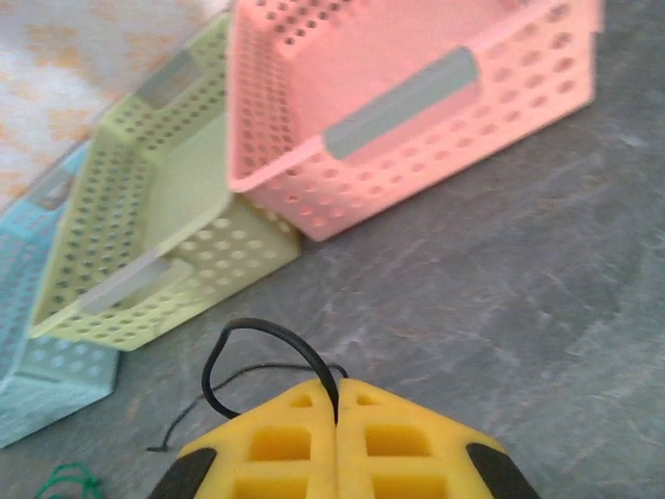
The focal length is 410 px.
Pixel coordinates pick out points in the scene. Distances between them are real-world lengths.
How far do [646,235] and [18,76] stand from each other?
0.585 meters

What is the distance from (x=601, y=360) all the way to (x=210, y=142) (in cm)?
42.8

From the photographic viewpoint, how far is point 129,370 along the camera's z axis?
355 mm

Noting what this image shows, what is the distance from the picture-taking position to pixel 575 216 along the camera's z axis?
0.206m

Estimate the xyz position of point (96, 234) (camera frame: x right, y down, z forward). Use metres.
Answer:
(-0.234, -0.011, 0.391)

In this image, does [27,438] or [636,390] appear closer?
[636,390]

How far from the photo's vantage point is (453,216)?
0.246 m

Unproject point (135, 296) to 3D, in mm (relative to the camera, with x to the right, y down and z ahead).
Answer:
(-149, 37, 299)

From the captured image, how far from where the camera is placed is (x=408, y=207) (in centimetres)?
26.8

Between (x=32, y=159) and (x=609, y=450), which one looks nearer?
(x=609, y=450)

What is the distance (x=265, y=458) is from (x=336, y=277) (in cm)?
20.3

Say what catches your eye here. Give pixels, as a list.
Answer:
- black cable (253,323)

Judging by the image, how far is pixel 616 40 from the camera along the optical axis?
0.791ft

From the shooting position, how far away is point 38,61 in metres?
0.436

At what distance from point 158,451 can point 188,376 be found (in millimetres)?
54

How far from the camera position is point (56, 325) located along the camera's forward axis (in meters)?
0.298

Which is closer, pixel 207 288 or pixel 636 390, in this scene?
pixel 636 390

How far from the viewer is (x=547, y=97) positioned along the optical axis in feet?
0.714
